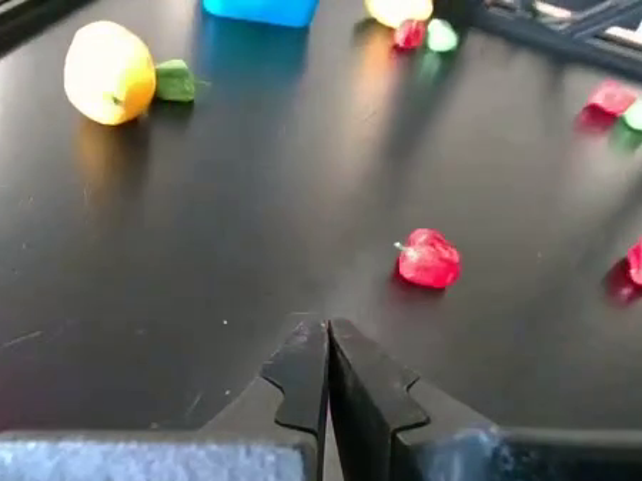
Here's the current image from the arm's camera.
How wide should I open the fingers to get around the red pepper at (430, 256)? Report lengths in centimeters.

~3.4 cm.

